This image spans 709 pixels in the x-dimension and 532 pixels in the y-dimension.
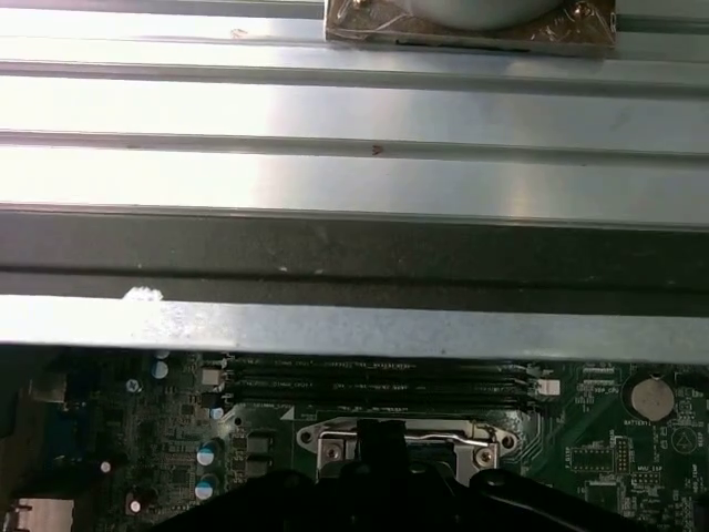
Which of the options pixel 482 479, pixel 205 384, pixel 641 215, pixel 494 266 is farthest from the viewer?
pixel 641 215

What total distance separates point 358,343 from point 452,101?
0.22m

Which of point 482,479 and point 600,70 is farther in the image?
point 600,70

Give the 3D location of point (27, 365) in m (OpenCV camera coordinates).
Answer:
(-0.114, 0.033, 0.153)

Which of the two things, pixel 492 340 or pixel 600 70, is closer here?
pixel 492 340

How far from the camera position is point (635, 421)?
0.21 m

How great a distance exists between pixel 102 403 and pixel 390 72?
0.23 meters

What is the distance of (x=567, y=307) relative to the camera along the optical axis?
6.1cm

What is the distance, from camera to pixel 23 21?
0.24 meters

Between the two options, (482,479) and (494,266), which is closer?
(494,266)

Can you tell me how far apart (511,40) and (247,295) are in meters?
0.24

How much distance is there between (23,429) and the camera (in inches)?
7.04

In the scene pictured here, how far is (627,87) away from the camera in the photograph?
24.7 centimetres

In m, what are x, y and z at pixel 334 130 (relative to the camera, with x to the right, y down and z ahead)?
(-0.010, -0.077, 0.241)

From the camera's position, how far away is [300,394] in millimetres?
205

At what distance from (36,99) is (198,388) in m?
0.18

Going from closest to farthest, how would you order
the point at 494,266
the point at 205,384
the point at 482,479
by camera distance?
1. the point at 494,266
2. the point at 482,479
3. the point at 205,384

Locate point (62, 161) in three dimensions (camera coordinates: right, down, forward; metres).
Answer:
(-0.156, -0.059, 0.234)

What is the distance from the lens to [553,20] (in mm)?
237

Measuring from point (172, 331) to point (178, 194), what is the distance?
19.3 cm

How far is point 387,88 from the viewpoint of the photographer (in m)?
0.24

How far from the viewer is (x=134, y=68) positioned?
0.790 feet

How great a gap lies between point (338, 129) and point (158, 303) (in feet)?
0.65
